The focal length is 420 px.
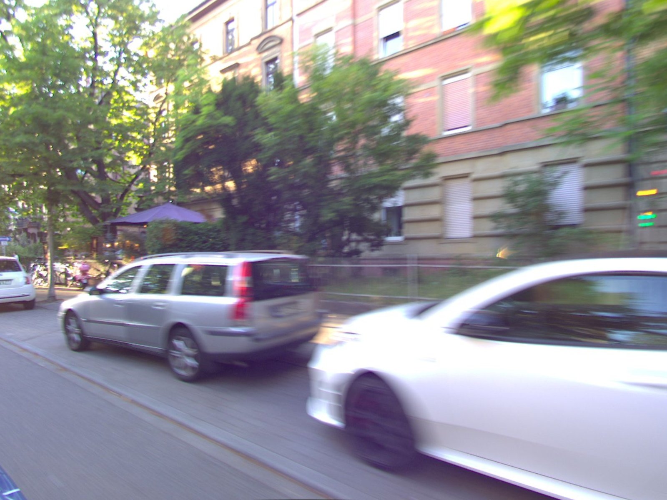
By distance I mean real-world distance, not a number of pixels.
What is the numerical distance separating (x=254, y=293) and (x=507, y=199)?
11394 mm

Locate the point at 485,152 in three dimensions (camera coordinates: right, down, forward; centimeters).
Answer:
(505, -317, 1419)

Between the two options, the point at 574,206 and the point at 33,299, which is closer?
the point at 33,299

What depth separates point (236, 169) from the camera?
10.5 meters

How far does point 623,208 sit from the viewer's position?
11.9 m

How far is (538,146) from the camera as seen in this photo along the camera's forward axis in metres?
13.2

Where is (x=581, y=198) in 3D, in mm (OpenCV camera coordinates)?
(7248, -1483, 12669)

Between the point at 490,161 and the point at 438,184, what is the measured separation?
72.6 inches

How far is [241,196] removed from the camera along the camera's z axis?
11.2 metres

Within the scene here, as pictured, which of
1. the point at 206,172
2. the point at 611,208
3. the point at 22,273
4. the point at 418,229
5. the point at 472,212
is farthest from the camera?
the point at 418,229

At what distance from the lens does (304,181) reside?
10782 millimetres

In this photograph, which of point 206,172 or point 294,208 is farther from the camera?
point 294,208

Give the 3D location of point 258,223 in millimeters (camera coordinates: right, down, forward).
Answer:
(-2266, -759, 12376)

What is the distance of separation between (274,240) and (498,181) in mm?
7703

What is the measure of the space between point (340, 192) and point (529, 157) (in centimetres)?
639

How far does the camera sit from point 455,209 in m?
15.1

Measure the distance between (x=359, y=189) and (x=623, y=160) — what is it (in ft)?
24.4

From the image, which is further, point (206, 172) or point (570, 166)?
point (570, 166)

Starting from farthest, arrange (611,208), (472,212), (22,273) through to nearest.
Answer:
1. (472,212)
2. (611,208)
3. (22,273)

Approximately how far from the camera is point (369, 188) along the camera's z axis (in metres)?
11.4

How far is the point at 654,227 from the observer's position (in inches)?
457

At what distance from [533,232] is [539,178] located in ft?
7.55

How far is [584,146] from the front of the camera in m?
12.4
